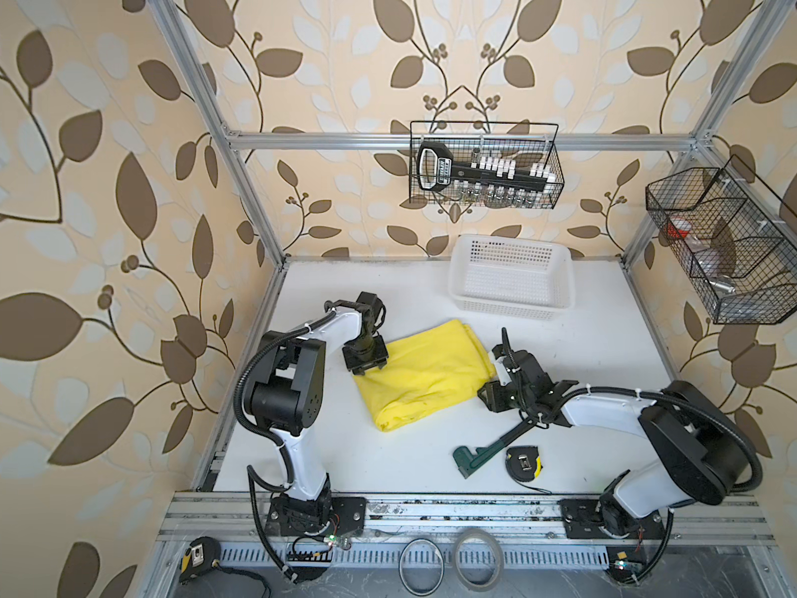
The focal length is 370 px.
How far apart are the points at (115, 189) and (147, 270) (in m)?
0.15
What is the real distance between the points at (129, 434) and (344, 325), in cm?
43.7
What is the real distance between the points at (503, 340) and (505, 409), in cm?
18.1
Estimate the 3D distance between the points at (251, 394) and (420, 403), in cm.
42.5
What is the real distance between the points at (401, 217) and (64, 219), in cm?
75.4
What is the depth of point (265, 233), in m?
1.17
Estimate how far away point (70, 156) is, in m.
0.56
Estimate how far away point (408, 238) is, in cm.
120.4
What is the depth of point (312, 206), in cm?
110.5
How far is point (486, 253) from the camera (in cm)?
118.0
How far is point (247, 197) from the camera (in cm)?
105.2
